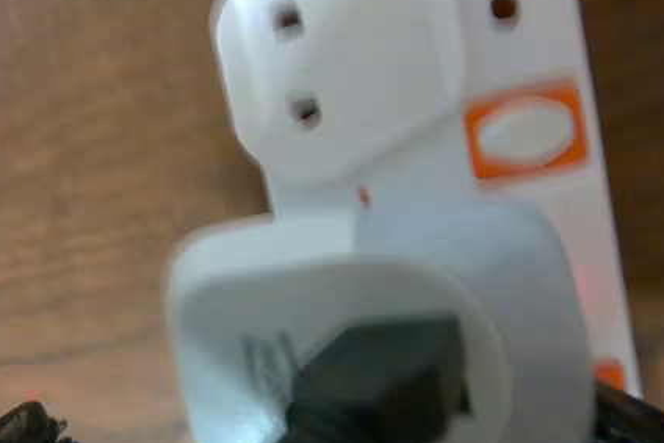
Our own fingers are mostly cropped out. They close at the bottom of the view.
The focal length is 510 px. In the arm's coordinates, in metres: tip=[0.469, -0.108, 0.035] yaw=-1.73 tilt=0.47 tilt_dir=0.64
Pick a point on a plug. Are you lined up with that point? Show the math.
Plug: at (339, 36)
Going straight down, the gripper lands at: (279, 429)
Error right in the image: about 0.006 m
Error up in the image: about 0.074 m
Image right, in the arm's axes = (cos(yaw), sin(yaw)) = (cos(-1.73), sin(-1.73)) = (-0.159, -0.987)
Image up, in the arm's axes = (-sin(yaw), cos(yaw)) = (0.987, -0.159)
Move = error right * image right + error up * image up = 0.006 * (-0.159, -0.987) + 0.074 * (0.987, -0.159) = (0.072, -0.018) m
Goal = tip + move = (0.469, -0.108) + (0.072, -0.018) = (0.541, -0.126) m
Distance to move = sqrt(0.072^2 + (-0.018)^2) = 0.074 m
Lined up (within 0.02 m)? 0.074 >= 0.02, so no
